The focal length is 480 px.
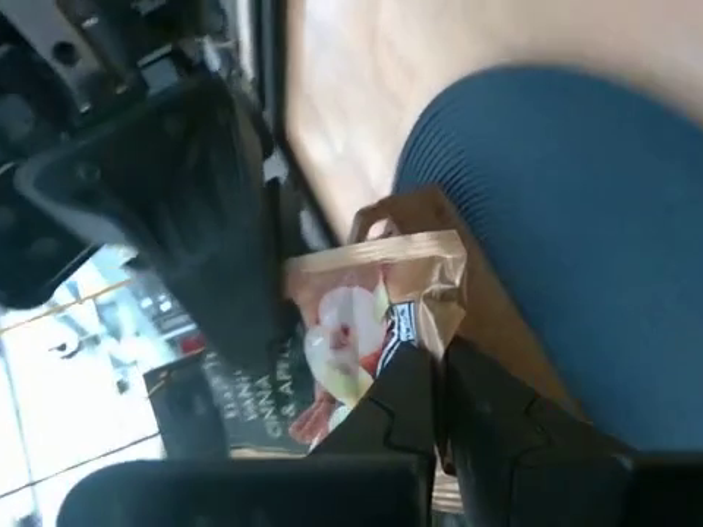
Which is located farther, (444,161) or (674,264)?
(444,161)

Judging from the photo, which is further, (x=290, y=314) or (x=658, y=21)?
(x=658, y=21)

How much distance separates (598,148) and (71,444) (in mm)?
3892

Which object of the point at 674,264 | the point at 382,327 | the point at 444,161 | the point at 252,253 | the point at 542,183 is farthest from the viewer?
the point at 444,161

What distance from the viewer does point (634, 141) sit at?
189 millimetres

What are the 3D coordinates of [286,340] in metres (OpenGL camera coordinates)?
(-0.017, -0.021, -0.129)

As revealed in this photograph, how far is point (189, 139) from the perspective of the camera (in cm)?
13.2

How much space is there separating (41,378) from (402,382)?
4.114m

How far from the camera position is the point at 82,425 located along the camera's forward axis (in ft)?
11.079

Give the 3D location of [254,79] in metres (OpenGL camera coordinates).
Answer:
(-0.130, 0.248, -0.651)

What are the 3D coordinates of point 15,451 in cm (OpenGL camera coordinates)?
(-217.9, -122.6, -321.4)

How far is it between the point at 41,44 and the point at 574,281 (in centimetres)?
24.2

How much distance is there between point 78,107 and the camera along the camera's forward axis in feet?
0.433

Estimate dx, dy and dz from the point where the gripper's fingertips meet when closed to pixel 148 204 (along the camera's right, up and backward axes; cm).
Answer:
(-7.3, 3.6, -2.4)

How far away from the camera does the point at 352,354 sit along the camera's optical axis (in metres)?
0.113

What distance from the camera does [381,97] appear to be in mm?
383

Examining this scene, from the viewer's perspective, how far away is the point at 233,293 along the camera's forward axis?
130mm

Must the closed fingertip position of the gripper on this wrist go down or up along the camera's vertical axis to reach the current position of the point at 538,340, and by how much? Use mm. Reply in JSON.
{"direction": "down", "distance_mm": 28}

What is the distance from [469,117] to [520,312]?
12.8cm

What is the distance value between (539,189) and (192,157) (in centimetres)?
18.7

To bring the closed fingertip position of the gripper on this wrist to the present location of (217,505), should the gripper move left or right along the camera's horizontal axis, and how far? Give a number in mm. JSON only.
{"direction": "left", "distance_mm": 28}

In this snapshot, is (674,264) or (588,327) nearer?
(674,264)

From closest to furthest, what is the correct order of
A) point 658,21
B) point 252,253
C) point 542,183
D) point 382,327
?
point 382,327 → point 252,253 → point 658,21 → point 542,183

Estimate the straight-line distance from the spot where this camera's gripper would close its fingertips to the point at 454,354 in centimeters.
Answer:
1.7

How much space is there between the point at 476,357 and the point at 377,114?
0.343 meters

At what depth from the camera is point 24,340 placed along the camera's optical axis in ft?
11.767

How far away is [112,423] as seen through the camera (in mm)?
3425
